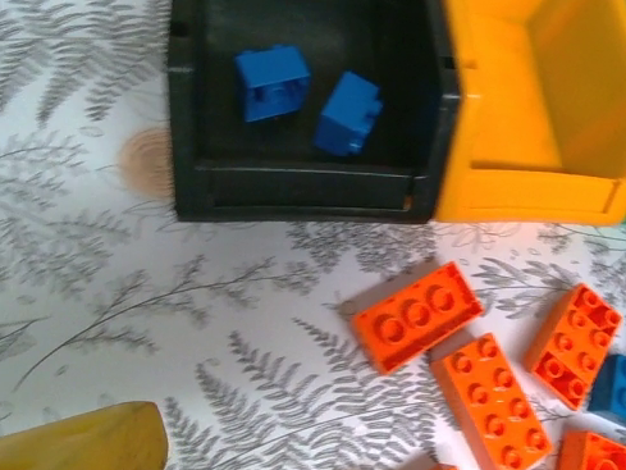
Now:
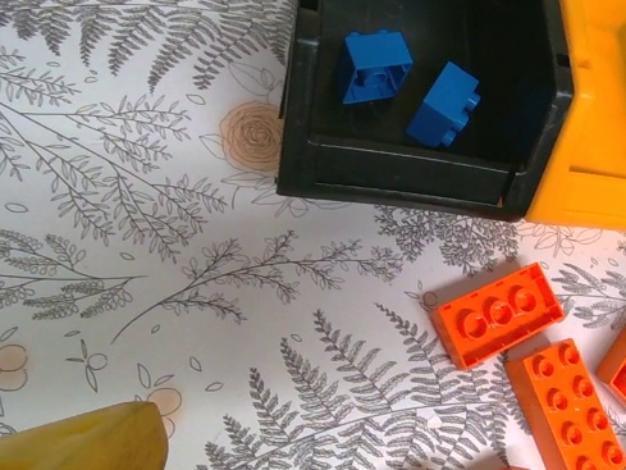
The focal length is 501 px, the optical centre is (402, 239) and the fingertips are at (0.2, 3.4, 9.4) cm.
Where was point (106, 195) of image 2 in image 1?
[0, 239]
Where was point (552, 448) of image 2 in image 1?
[478, 442]
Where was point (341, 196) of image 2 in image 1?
[243, 217]
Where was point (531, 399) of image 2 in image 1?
[456, 395]
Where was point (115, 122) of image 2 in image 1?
[4, 163]
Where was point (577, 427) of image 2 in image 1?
[500, 418]
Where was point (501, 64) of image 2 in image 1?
[399, 69]
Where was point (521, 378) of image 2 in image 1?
[445, 376]
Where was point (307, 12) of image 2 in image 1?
[177, 39]
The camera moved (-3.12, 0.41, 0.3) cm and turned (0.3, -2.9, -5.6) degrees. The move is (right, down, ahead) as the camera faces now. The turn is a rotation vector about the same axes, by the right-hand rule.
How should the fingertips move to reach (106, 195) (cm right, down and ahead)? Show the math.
In image 1: (0, 239)
Lens distortion: small
Corrected for the turn = (0, 239) rotated by (-0.3, 2.9, 5.6) degrees = (42, 205)
Parallax in x = 42 - 106 = -64 px
Pixels from centre = 42 - 402 = -360 px
Depth = (focal length * move right - pixels from centre * move ahead) / parallax = (501 * (-3.12) - (-360) * 0.3) / (-64) = (-1563.12 - (-108)) / (-64) = -1455.12 / (-64) = 22.7 cm
Right of the camera ~ -13.6 cm
Down from the camera ~ -2.0 cm
From the fingertips = (right, down, depth) - fingertips = (-13.6, -2.0, 22.7) - (0.2, 3.4, 9.4) = (-13.8, -5.4, 13.3) cm
Would closing now pinch that exact spot? no
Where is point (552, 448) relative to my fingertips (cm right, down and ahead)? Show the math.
In image 1: (478, 442)
Lens distortion: small
Corrected for the turn = (478, 442) rotated by (-0.3, 2.9, 5.6) degrees = (484, 454)
Parallax in x = 484 - 552 = -68 px
Pixels from centre = 484 - 402 = 82 px
Depth = (focal length * move right - pixels from centre * move ahead) / parallax = (501 * (-3.12) - 82 * 0.3) / (-68) = (-1563.12 - 24.6) / (-68) = -1587.72 / (-68) = 23.3 cm
Right of the camera = (x - centre x) * depth / focal length = (552 - 402) * 23.3 / 501 = 7.0 cm
Down from the camera = (y - centre y) * depth / focal length = (448 - 239) * 23.3 / 501 = 9.7 cm
From the fingertips = (right, down, depth) - fingertips = (7.0, 9.7, 23.3) - (0.2, 3.4, 9.4) = (6.8, 6.3, 13.9) cm
Would closing now pinch that exact spot? no
